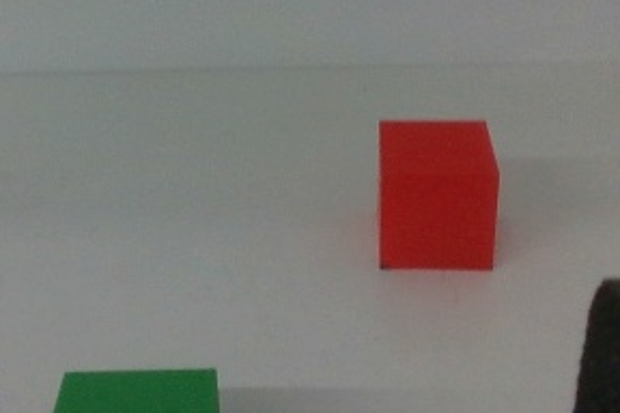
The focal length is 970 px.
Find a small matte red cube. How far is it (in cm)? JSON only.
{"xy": [440, 171], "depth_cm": 41.7}
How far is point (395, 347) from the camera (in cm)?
39.4
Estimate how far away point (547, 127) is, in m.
0.554
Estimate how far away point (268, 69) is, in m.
0.631
